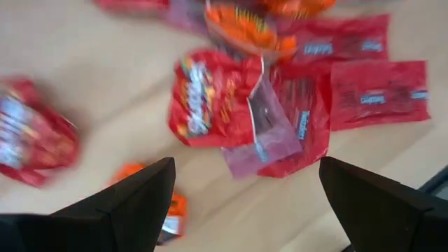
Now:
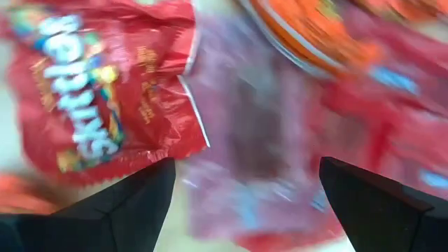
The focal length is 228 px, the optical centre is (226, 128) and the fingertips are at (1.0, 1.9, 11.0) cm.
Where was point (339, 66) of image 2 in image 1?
[280, 53]
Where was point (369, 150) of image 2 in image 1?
[319, 94]
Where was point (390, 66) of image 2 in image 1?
[312, 41]
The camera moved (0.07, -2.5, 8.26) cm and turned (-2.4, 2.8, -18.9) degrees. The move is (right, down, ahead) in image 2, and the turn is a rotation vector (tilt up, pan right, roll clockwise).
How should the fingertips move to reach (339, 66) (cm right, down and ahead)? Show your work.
In image 1: (280, 53)
Lens distortion: small
Without the rotation = (280, 53) rotated by (2.4, -2.8, 18.9) degrees = (292, 63)
Parallax in x = 292 - 339 = -47 px
Pixels from centre = 292 - 226 = 66 px
Depth = (focal length * move right - pixels from centre * move ahead) / parallax = (228 * 0.07 - 66 * 8.26) / (-47) = (15.96 - 545.16) / (-47) = -529.2 / (-47) = 11.3 cm
Right of the camera = (x - centre x) * depth / focal length = (339 - 226) * 11.3 / 228 = 5.6 cm
Down from the camera = (y - centre y) * depth / focal length = (66 - 128) * 11.3 / 228 = -3.1 cm
Offset = (right, down, depth) - fingertips = (5.6, -3.1, 11.3) - (1.0, 1.9, 11.0) = (4.6, -5.0, 0.3) cm
Would closing now pinch that exact spot? no
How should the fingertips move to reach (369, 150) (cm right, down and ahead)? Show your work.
In image 1: (319, 94)
Lens distortion: small
Without the rotation = (319, 94) rotated by (2.4, -2.8, 18.9) degrees = (314, 115)
Parallax in x = 314 - 369 = -55 px
Pixels from centre = 314 - 226 = 88 px
Depth = (focal length * move right - pixels from centre * move ahead) / parallax = (228 * 0.07 - 88 * 8.26) / (-55) = (15.96 - 726.88) / (-55) = -710.92 / (-55) = 12.9 cm
Right of the camera = (x - centre x) * depth / focal length = (369 - 226) * 12.9 / 228 = 8.1 cm
Down from the camera = (y - centre y) * depth / focal length = (150 - 128) * 12.9 / 228 = 1.2 cm
Offset = (right, down, depth) - fingertips = (8.1, 1.2, 12.9) - (1.0, 1.9, 11.0) = (7.1, -0.7, 1.9) cm
Would closing now pinch that exact spot? no
